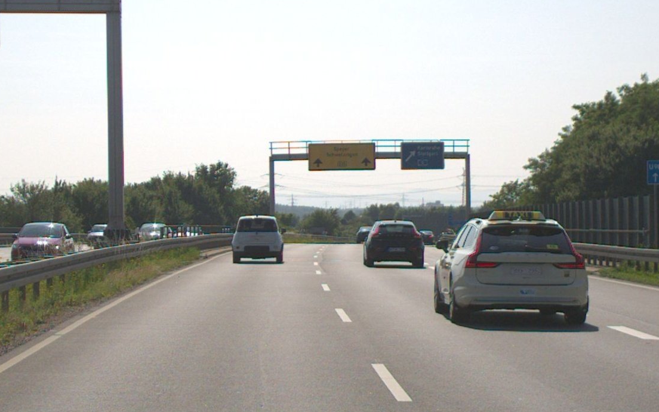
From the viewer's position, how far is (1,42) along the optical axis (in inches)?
2027

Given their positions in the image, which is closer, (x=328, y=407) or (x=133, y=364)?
(x=328, y=407)

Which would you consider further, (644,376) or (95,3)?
(95,3)

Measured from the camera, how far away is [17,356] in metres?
21.6

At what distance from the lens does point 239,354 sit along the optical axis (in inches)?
866

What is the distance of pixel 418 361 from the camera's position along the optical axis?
2137 cm

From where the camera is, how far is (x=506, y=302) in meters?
26.6

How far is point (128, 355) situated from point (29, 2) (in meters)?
30.3

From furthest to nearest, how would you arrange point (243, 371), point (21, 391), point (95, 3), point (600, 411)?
1. point (95, 3)
2. point (243, 371)
3. point (21, 391)
4. point (600, 411)

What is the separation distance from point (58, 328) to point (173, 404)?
996 cm

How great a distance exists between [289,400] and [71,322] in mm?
11647

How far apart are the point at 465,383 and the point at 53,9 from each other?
3360cm

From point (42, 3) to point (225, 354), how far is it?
30118 millimetres

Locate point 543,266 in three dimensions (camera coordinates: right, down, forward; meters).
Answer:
(2.78, 0.78, 26.65)

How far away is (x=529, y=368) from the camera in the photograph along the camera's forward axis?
67.8 ft

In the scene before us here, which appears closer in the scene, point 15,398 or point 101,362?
point 15,398

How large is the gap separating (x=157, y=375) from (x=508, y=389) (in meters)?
3.35

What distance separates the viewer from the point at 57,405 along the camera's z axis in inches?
635

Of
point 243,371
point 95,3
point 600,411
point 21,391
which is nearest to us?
point 600,411

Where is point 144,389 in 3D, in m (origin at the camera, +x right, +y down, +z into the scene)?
(-1.59, 1.57, 17.55)

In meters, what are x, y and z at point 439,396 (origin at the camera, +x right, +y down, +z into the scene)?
(0.93, 1.61, 17.40)

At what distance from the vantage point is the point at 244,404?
1644 cm

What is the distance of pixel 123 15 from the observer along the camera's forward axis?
50730 mm
